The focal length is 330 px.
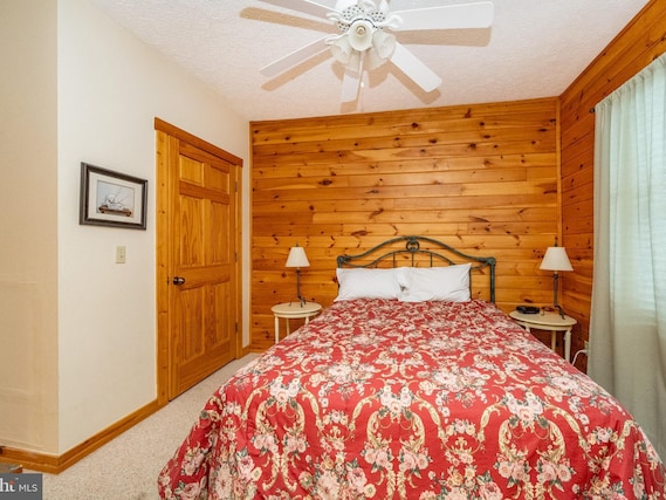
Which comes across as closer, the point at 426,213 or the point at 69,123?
the point at 69,123

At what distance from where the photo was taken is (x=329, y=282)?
11.6 ft

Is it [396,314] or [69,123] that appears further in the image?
[396,314]

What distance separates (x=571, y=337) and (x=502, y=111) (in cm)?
219

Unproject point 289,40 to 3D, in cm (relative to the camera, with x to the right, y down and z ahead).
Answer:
(-29, -143, 223)

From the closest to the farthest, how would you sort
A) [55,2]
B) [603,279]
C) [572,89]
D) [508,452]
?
[508,452] → [55,2] → [603,279] → [572,89]

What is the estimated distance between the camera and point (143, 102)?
228 centimetres

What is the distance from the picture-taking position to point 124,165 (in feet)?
7.02

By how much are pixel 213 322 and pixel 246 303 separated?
0.61m

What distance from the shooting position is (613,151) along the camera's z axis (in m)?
2.10

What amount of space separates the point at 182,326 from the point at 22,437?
1.07 metres

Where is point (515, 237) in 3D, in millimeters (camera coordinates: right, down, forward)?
(1785, -124, 3166)

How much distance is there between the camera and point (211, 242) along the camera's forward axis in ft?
9.95

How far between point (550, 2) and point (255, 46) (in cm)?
185

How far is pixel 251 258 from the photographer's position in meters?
3.73

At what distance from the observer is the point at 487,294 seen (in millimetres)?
3212

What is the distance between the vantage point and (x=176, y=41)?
2259mm

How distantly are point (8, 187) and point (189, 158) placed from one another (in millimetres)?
1191

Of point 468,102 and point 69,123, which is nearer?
point 69,123

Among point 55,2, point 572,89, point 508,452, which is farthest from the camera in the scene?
point 572,89

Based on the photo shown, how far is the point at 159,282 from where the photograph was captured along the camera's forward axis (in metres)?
2.43

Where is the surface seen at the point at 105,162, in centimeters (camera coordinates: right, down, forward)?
(-138, -53, 200)

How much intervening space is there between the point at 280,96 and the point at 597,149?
260 cm
